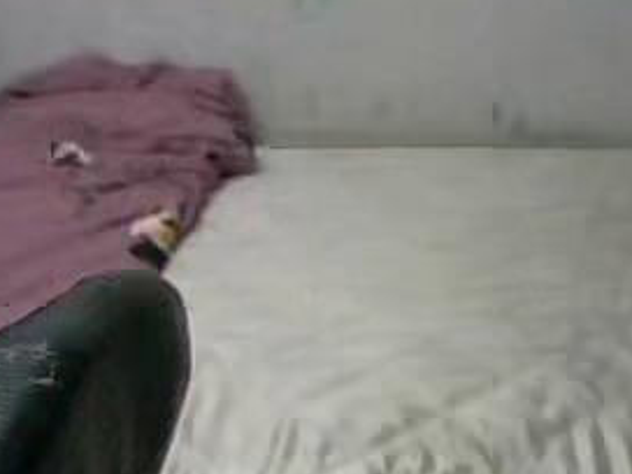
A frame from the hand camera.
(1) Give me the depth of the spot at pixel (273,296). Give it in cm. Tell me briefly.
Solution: The depth of the spot at pixel (273,296) is 104.1 cm.
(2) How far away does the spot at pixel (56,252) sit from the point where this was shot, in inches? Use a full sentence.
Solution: The distance between the lens and the spot at pixel (56,252) is 44.1 in.
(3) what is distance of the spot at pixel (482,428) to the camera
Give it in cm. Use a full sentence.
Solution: Along the camera's viewing axis, the spot at pixel (482,428) is 78.1 cm out.
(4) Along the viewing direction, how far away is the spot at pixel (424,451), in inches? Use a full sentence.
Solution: The spot at pixel (424,451) lies at roughly 29.9 in from the camera.
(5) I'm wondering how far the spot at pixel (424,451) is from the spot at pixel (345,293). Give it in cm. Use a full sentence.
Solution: A string stretched from the spot at pixel (345,293) to the spot at pixel (424,451) would measure 29.7 cm.
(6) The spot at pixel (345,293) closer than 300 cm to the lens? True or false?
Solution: true
